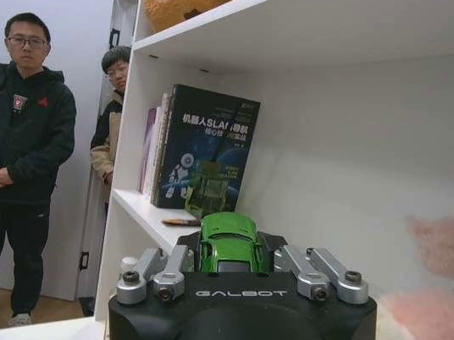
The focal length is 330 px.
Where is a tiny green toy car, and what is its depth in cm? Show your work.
Position in the image: (231, 247)
Edges: (201, 242), (259, 242)
Size in pixels = 259 - 201 = 58 px
Actual size ≈ 3.6 cm
Depth = focal length · actual size / size in pixels = 330 · 3.6 / 58 = 20.5 cm
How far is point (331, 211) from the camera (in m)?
0.547
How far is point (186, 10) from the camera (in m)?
0.666
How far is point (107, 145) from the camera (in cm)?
192.4
